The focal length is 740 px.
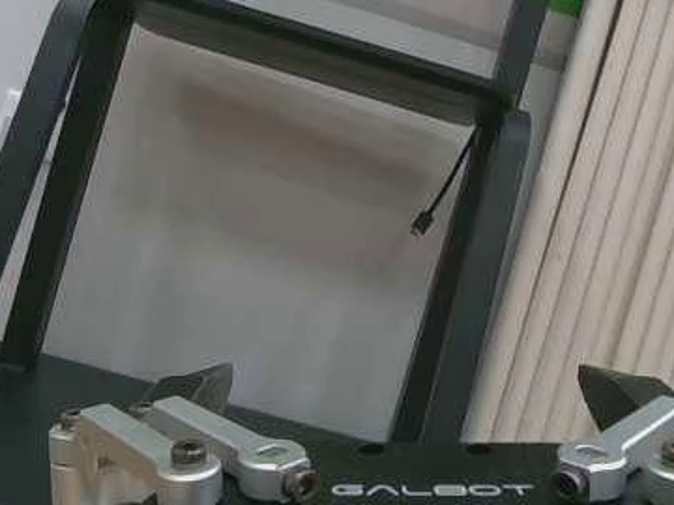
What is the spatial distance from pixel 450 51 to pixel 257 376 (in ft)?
1.837

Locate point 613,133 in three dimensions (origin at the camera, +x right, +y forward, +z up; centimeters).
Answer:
(36.3, 94.0, 15.7)

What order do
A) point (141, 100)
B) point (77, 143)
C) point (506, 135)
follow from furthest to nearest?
point (141, 100), point (77, 143), point (506, 135)

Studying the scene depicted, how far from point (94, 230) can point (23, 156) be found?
0.287 meters

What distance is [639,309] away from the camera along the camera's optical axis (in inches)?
37.82

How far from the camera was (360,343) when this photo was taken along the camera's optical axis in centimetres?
110.2

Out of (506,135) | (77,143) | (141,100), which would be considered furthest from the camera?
(141,100)

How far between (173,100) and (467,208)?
448 millimetres

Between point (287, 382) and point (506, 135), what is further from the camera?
point (287, 382)

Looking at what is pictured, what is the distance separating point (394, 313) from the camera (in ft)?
3.607

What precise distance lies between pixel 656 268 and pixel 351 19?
0.551 m

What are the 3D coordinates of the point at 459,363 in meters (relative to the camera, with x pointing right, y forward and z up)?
(0.133, 0.793, -0.119)

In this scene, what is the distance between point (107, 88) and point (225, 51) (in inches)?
6.20

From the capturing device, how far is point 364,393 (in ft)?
3.642

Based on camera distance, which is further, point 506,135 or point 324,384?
point 324,384

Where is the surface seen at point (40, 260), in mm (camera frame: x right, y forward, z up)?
(-377, 950, -10)

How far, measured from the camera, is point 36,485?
2.333 ft

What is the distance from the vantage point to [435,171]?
42.46 inches

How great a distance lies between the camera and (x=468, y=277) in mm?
802

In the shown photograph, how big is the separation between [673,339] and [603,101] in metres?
0.332

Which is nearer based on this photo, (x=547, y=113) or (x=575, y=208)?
(x=575, y=208)

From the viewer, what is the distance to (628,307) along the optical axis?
96.3 cm

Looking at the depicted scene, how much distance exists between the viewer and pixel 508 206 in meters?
0.812
